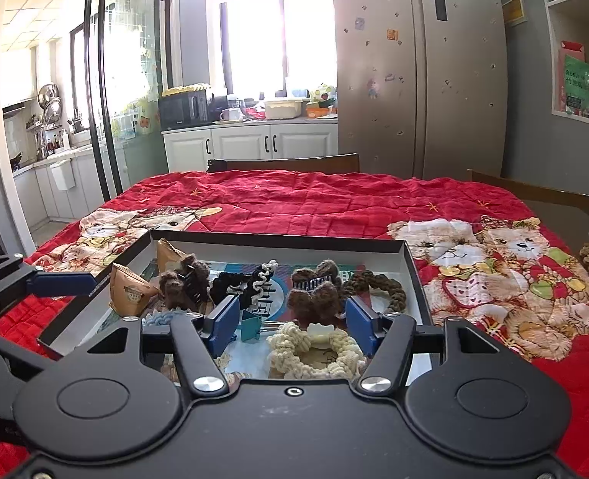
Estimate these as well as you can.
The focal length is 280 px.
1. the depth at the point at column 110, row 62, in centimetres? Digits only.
142.0
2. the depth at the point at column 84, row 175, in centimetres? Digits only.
211.5
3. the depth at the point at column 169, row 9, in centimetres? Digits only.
170.5
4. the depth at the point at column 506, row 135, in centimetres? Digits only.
114.6
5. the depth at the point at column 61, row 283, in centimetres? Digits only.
15.8
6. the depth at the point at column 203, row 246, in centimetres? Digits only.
33.7
